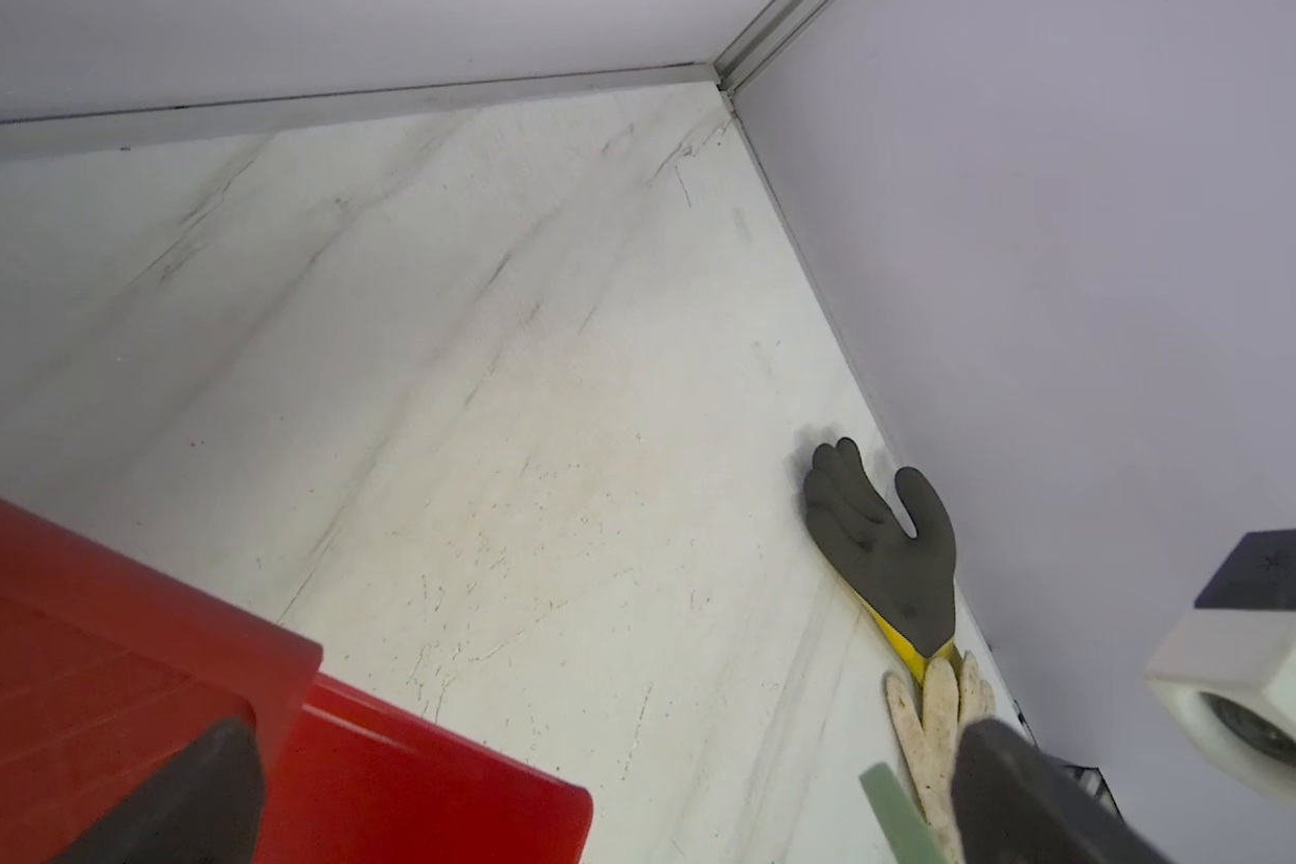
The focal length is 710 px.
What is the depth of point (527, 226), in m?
0.50
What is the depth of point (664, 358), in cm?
53.5
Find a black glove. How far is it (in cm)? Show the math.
Position in the image: (894, 568)
Endpoints: (815, 449), (954, 609)
Apparent span = √((954 − 815)² + (609 − 449)²) = 212 px
True span ≈ 17.8 cm
Depth = focal length × true span / apparent span = 710 × 17.8 / 212 = 59.6 cm
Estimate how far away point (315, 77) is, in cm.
44.4
